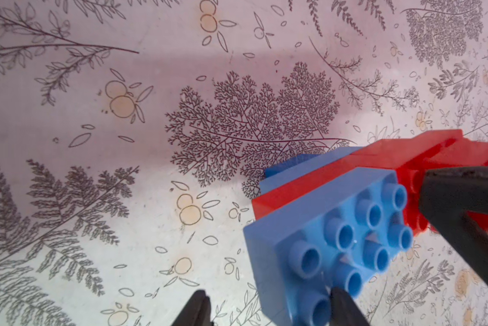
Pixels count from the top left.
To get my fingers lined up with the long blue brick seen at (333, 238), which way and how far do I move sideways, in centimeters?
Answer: Right: 1.8 centimeters
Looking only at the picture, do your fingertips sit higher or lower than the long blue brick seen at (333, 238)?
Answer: Lower
